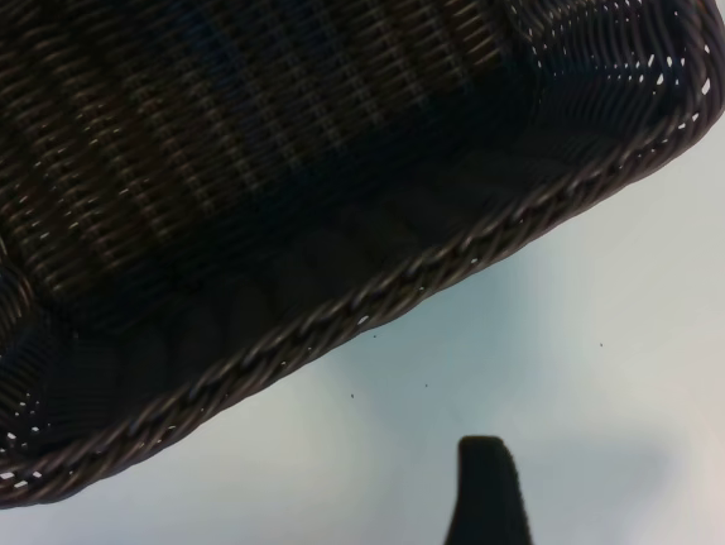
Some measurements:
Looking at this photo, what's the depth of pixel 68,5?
I'd say 0.266 m.

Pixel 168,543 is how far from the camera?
Maybe 0.308 m.

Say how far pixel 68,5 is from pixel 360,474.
0.241 m

